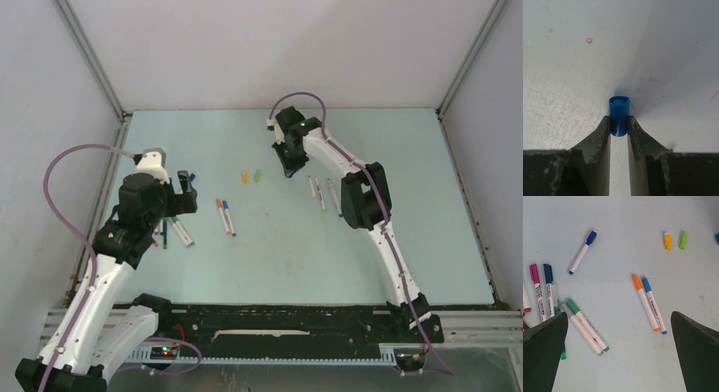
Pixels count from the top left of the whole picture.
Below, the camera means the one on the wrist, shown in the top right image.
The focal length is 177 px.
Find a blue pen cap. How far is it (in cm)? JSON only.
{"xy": [618, 112], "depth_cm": 13.5}
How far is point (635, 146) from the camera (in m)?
0.08
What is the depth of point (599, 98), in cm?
14.5
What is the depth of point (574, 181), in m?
0.05
